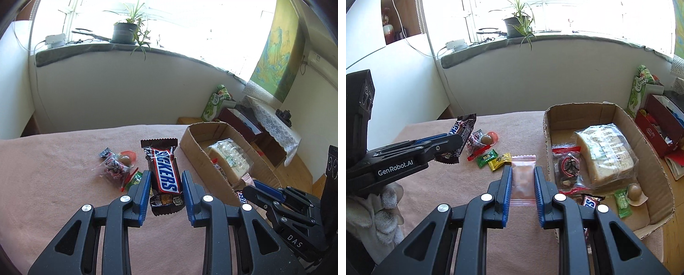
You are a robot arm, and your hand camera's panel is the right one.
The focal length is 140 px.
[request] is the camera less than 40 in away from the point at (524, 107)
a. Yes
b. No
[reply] a. Yes
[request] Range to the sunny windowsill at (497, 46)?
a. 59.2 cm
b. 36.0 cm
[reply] a. 59.2 cm
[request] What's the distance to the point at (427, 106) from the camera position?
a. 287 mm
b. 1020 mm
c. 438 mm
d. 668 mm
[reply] d. 668 mm
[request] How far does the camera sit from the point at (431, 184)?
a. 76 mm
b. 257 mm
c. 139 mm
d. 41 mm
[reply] b. 257 mm
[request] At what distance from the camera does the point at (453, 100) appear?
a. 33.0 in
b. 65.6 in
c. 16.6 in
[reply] a. 33.0 in
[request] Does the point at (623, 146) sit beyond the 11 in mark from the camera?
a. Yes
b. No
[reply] b. No
